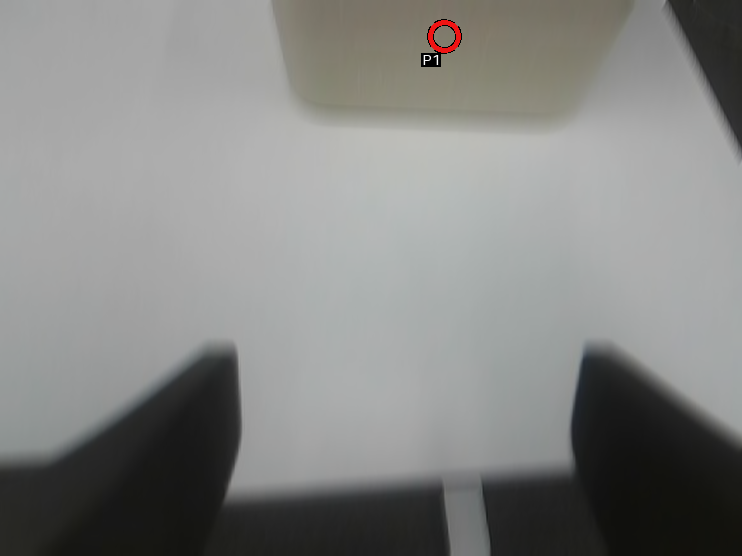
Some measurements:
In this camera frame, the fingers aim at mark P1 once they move up.
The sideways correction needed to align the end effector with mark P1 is 0.024 m to the right.
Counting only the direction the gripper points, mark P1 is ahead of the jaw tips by 0.300 m.
